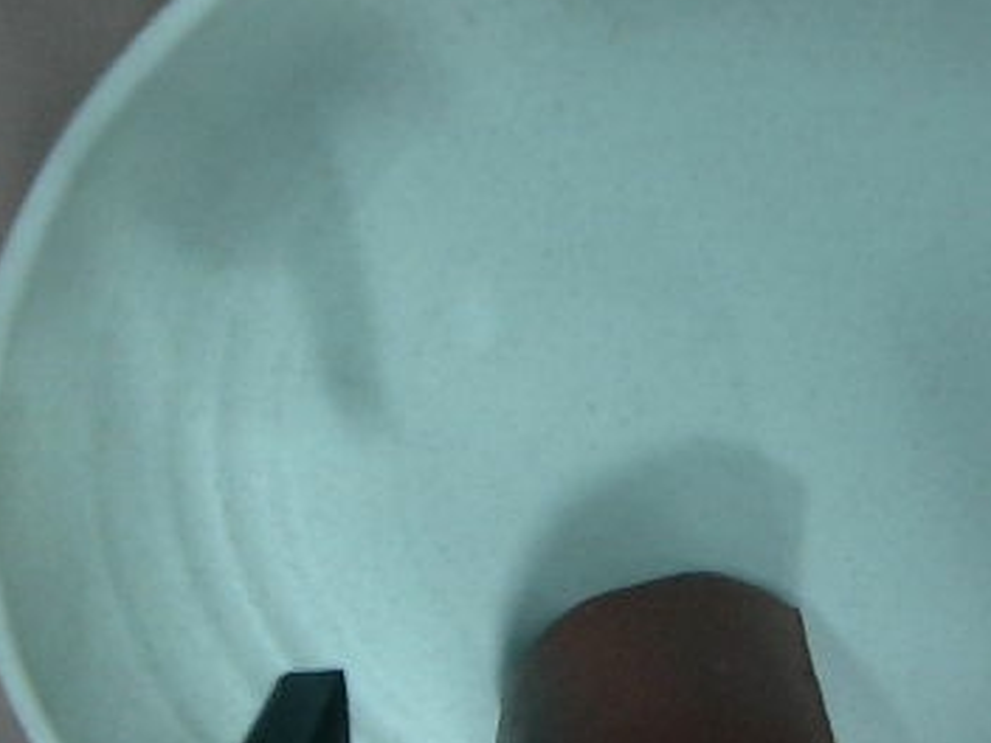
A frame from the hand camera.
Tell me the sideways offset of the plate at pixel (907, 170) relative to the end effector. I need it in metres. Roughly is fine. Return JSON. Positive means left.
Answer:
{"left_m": -0.02}
